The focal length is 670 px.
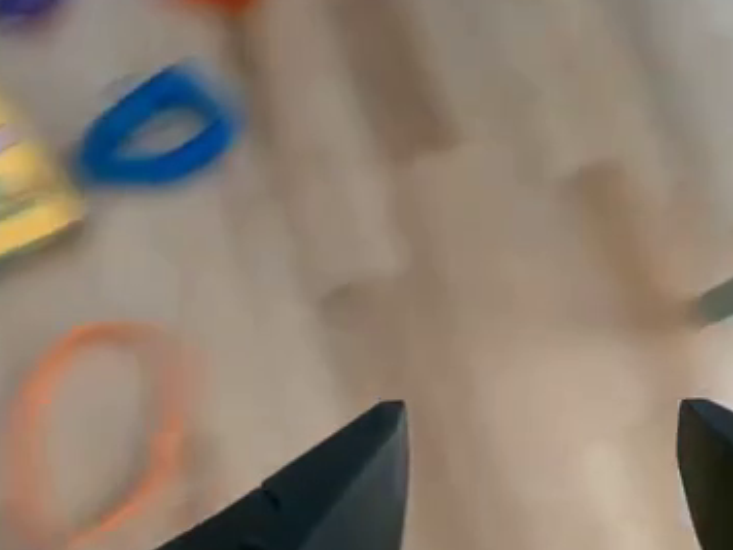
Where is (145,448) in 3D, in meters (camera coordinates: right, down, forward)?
(-0.070, 0.056, 0.228)

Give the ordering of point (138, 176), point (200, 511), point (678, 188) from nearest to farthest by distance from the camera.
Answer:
point (200, 511) < point (138, 176) < point (678, 188)

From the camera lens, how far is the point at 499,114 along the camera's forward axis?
0.985 feet

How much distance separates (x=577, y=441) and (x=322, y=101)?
0.173 m

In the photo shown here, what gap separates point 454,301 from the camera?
26.5 cm

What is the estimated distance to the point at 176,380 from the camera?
237 mm

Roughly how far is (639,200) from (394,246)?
0.123 metres

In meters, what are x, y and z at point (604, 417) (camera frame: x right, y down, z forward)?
(0.097, 0.058, 0.259)

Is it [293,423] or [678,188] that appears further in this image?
[678,188]

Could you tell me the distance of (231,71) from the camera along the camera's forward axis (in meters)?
0.282

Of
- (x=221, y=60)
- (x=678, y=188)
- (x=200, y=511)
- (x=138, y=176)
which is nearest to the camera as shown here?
(x=200, y=511)

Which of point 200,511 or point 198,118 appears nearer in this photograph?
point 200,511

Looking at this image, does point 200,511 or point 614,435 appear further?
point 614,435

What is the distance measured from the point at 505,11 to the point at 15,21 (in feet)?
0.663

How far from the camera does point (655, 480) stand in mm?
252

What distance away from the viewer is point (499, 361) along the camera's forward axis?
259 millimetres

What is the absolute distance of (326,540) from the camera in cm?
6.6

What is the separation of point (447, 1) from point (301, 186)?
123 mm

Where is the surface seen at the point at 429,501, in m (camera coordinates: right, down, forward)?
(0.023, 0.081, 0.236)

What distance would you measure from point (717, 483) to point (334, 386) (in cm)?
17.4

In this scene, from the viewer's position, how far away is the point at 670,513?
249 millimetres

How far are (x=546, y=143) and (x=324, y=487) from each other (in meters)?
0.257

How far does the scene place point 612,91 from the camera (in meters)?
0.319
